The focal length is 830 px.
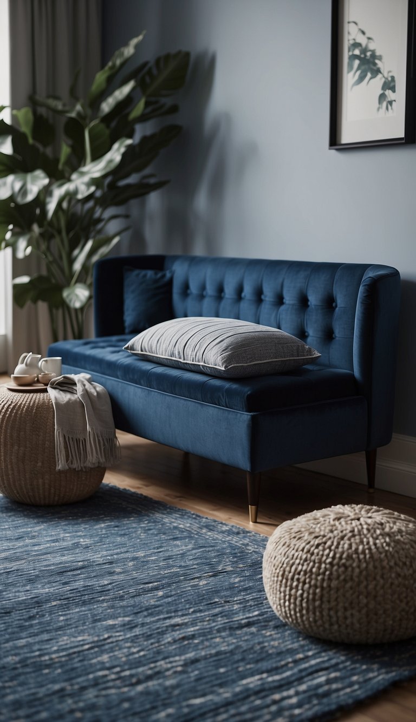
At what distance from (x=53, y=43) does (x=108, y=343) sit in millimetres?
2371

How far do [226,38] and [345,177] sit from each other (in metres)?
1.17

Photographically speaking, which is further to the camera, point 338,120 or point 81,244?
point 81,244

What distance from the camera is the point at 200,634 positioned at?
204 cm

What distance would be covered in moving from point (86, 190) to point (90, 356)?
0.95 metres

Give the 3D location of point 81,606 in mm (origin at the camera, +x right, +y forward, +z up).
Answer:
(-334, 2207, -650)

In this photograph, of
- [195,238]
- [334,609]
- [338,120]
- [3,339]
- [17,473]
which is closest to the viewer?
[334,609]

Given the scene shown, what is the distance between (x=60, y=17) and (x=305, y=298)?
114 inches

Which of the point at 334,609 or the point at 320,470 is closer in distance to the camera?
the point at 334,609

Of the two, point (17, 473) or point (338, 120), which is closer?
point (17, 473)

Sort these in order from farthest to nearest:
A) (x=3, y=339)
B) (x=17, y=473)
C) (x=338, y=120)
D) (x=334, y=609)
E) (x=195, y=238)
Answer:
1. (x=3, y=339)
2. (x=195, y=238)
3. (x=338, y=120)
4. (x=17, y=473)
5. (x=334, y=609)

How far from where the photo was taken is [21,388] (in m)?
3.12

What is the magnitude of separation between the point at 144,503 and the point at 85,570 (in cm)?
69

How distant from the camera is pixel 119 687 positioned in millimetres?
1779

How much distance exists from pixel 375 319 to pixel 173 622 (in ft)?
4.88

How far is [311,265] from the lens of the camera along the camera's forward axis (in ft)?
11.4

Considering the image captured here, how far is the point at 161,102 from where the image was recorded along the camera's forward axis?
4.74m

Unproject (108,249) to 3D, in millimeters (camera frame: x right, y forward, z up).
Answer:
(-544, 4547, 609)

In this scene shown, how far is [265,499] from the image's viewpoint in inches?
128

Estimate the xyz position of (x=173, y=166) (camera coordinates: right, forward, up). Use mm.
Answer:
(-195, 4668, 1086)

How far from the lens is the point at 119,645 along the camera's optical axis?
1980mm

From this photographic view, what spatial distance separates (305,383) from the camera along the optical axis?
119 inches

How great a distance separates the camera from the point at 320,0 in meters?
3.65
